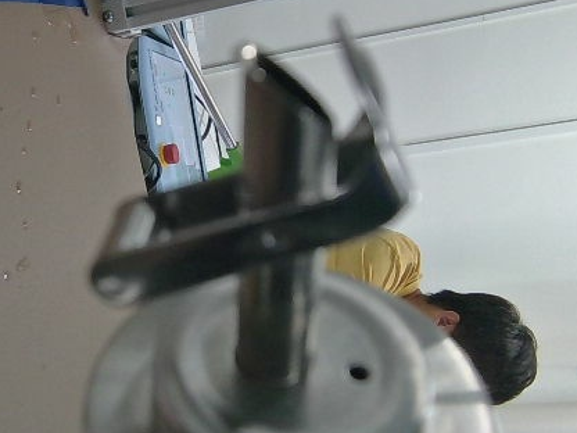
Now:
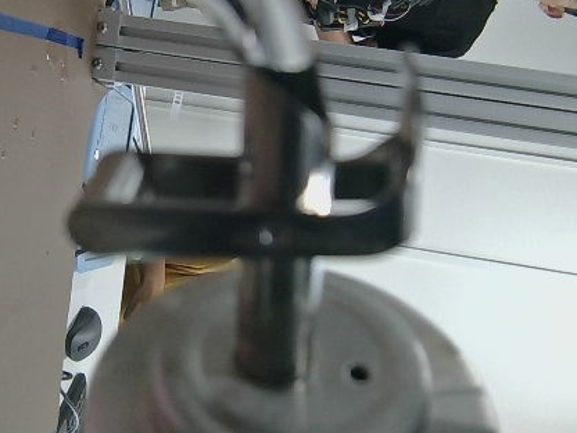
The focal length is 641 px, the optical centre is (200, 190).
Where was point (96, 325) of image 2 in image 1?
hidden
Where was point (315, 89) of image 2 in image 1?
moved
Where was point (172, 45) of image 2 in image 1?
out of view
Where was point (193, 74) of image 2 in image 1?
out of view
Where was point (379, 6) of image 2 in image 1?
out of view
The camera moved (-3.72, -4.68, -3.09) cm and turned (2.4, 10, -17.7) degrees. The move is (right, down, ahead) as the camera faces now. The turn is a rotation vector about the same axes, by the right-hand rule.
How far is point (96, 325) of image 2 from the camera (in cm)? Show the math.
Match in image 1: hidden, so can't triangulate
Depth: about 107.5 cm
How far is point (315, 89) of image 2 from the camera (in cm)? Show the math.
Match in image 1: it moved, so can't triangulate
Depth: about 13.5 cm
